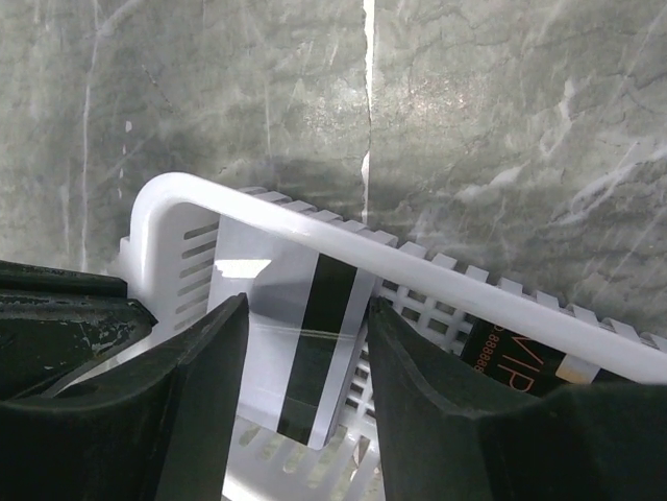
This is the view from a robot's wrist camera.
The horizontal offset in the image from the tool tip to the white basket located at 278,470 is 0.4 in to the left.
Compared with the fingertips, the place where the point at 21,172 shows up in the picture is higher.
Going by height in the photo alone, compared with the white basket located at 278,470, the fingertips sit higher.
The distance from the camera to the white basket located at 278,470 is 6.2 in.
